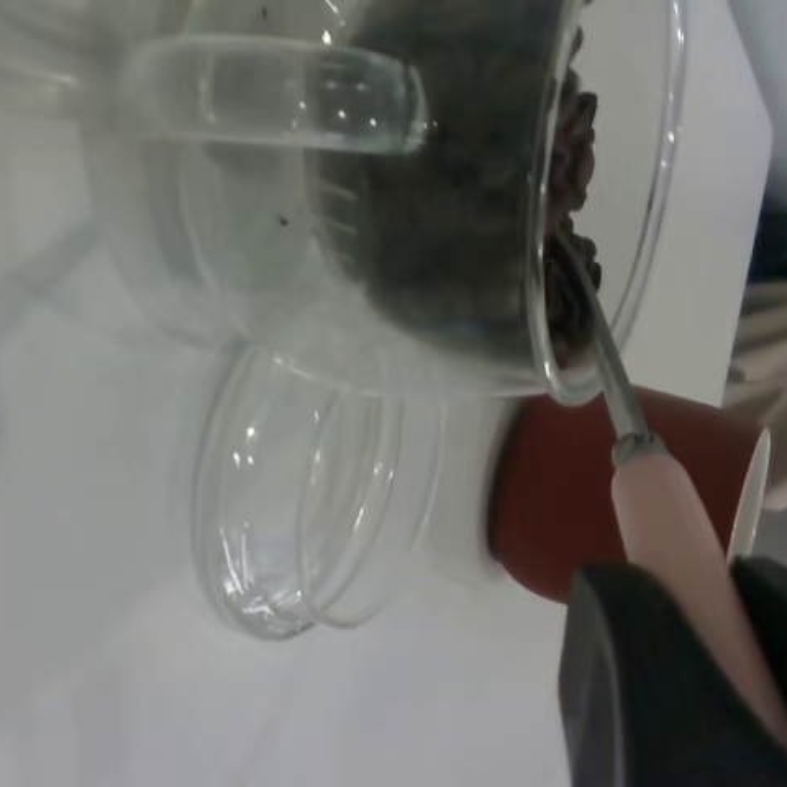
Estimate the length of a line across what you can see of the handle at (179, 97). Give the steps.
Real span ≈ 1.9 cm
Opposite edges: (173, 139), (188, 37)
Span in the image = √((188 − 173)² + (139 − 37)²) = 103 px
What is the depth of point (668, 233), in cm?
60.6
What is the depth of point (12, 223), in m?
0.168
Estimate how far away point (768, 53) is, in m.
0.779
